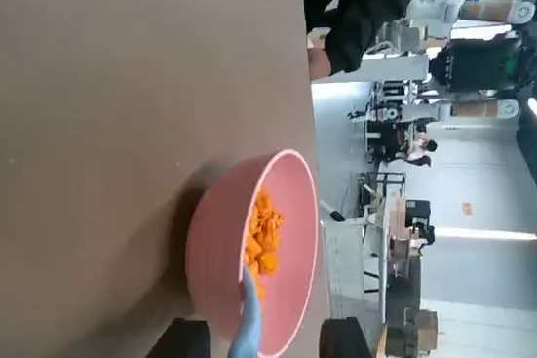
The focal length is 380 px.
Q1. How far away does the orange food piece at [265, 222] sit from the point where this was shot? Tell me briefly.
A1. Somewhere near 28.8 cm.

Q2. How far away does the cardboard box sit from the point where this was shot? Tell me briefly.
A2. It's roughly 289.3 cm from the lens.

